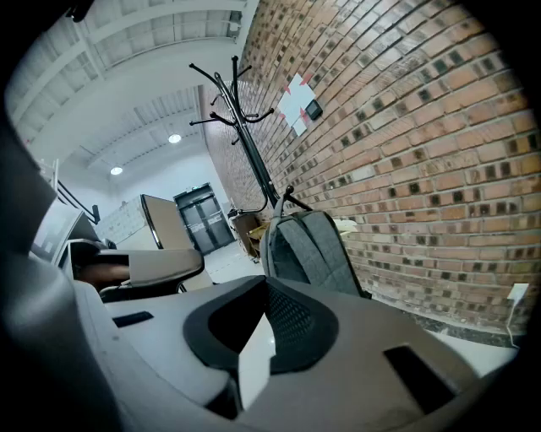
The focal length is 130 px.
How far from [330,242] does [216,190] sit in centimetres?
561.3

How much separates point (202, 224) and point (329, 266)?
5.70 m

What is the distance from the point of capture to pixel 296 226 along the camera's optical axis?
12.89 inches

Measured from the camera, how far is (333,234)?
344 mm

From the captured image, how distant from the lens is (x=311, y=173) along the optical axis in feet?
2.68

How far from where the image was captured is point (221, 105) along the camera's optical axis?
1.69 m

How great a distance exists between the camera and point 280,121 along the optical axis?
833mm

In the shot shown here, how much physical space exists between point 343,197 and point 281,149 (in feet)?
2.05

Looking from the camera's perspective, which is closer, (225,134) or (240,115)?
(240,115)

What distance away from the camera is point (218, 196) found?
17.263 ft

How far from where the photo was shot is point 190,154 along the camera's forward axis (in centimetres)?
485.8

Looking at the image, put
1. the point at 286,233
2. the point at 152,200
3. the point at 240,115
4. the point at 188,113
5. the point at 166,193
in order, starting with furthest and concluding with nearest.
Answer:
the point at 166,193, the point at 188,113, the point at 152,200, the point at 240,115, the point at 286,233

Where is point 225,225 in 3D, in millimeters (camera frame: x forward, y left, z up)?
(5385, 1952, -465)

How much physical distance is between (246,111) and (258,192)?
3.582ft

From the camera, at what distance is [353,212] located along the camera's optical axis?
0.65 metres

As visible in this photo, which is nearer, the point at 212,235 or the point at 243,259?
the point at 243,259

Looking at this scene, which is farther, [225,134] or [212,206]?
[212,206]

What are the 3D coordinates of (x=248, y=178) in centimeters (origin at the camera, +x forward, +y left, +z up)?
(205.4, 36.2, 61.2)

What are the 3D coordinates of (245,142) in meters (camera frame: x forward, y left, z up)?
(0.420, 0.088, 0.265)

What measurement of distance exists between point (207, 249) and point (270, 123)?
18.099ft

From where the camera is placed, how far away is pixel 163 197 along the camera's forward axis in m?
4.49

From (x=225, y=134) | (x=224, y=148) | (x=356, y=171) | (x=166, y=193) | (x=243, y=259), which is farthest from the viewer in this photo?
(x=166, y=193)
